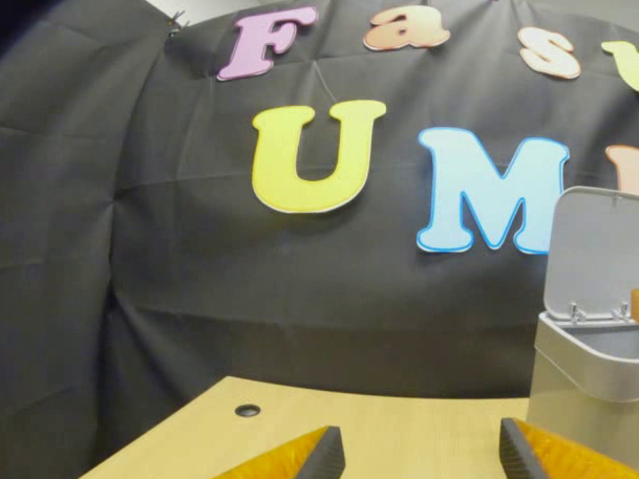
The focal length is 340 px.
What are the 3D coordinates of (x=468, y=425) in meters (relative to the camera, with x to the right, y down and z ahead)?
(0.275, 0.417, 0.518)

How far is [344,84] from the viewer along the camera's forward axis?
2.788ft

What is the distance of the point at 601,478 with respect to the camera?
0.164ft

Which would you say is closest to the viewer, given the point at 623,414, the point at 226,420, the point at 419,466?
the point at 623,414

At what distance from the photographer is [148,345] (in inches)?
37.08

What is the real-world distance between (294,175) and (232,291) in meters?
0.369

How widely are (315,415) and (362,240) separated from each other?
460 millimetres

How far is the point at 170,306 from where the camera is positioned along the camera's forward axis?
0.915 m

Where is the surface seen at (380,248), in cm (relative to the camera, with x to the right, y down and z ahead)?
(13.9, 2.4, 76.3)

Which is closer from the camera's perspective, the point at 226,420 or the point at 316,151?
the point at 226,420

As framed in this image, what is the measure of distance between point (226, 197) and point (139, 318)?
0.518 m

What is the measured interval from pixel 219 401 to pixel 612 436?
77.4 centimetres

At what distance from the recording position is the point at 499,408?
0.564 meters

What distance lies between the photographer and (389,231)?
30.04 inches

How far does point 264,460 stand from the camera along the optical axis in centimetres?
10.1

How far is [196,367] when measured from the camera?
891 mm

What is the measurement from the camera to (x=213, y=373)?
2.869 feet

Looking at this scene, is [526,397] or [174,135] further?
[174,135]

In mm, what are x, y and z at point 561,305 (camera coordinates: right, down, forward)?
(341, 101, 378)

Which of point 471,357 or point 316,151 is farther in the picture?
point 316,151

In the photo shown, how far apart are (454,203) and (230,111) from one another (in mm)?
707

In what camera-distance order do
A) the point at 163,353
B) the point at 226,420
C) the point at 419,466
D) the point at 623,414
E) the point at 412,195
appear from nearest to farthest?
the point at 623,414 → the point at 419,466 → the point at 226,420 → the point at 412,195 → the point at 163,353

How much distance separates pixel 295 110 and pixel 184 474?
0.948m
